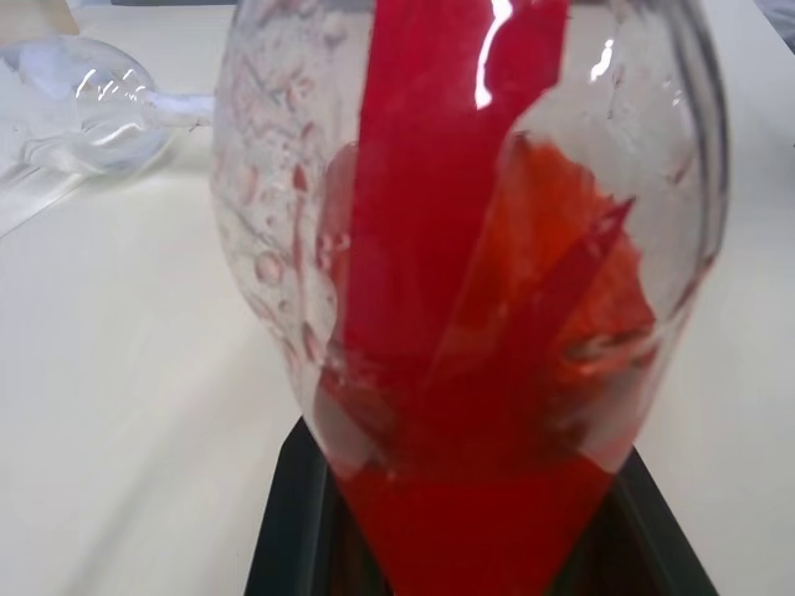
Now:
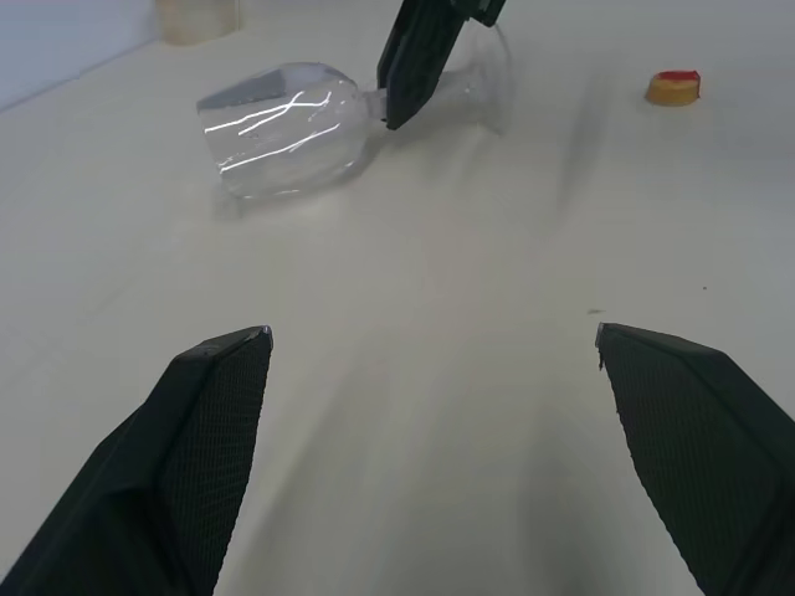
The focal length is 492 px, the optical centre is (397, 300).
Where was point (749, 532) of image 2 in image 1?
on the gripper
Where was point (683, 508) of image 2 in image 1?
on the gripper
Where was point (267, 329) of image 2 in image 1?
on the gripper
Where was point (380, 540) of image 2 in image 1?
out of view
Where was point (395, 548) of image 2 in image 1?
out of view
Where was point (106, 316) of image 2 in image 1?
out of view
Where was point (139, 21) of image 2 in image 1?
out of view
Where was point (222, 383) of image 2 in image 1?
on the gripper
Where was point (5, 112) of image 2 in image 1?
out of view
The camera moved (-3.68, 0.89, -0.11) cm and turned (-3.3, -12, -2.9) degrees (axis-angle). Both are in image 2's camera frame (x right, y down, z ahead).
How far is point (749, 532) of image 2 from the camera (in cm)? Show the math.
Same point in image 1: it moves with the camera, so can't triangulate
Depth by eye ≈ 6.1 cm
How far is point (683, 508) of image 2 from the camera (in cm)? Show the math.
Same point in image 1: it moves with the camera, so can't triangulate
Depth by eye ≈ 7.3 cm
